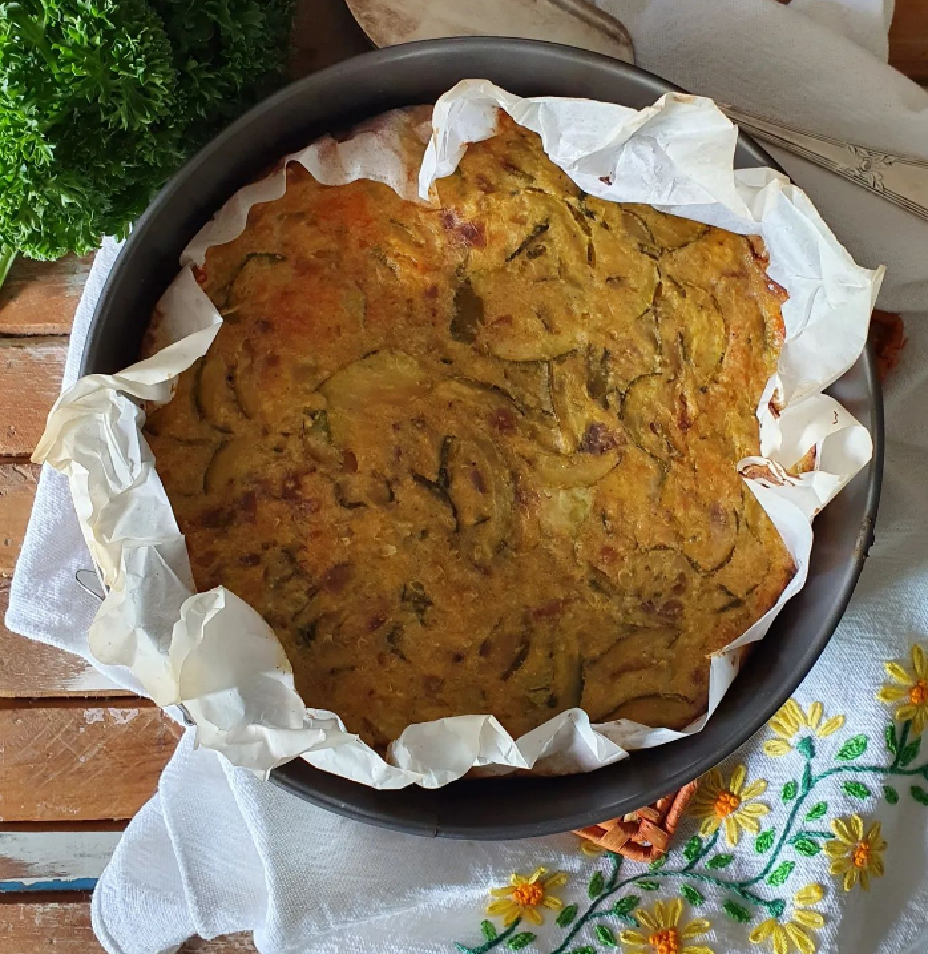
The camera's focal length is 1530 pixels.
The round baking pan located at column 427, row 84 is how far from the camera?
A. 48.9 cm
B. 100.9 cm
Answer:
A
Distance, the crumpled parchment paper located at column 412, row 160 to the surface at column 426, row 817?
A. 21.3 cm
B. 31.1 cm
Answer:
A
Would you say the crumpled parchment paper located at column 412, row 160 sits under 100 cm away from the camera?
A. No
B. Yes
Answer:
B
